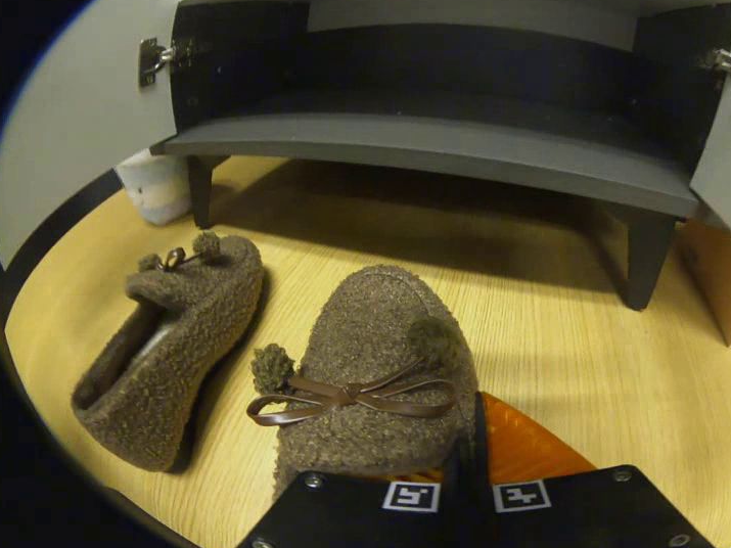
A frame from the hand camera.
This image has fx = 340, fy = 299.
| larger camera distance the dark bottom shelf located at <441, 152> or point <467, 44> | point <467, 44> |
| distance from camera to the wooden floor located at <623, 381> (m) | 0.161 |
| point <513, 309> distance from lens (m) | 0.229 |
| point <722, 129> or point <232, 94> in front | point <722, 129> |
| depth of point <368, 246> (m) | 0.304 |
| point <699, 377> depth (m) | 0.138 |
